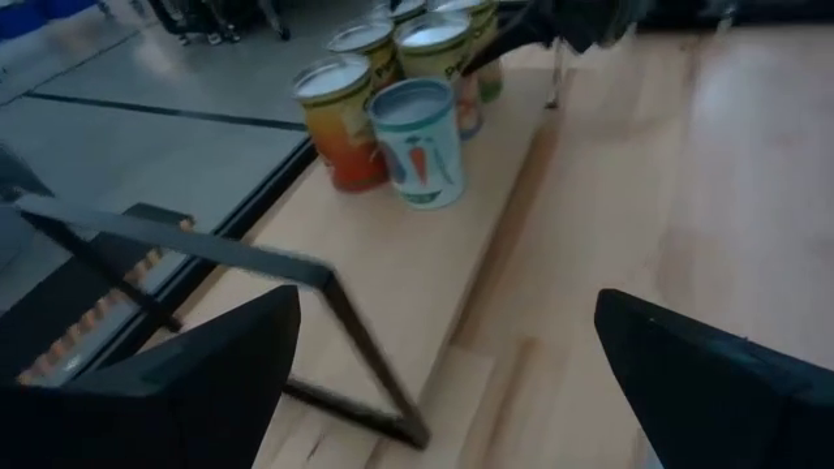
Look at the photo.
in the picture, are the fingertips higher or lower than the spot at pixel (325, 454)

higher

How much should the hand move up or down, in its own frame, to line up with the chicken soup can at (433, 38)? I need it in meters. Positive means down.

-0.092

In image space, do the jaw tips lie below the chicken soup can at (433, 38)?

yes

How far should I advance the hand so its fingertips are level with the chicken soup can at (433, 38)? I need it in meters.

0.281

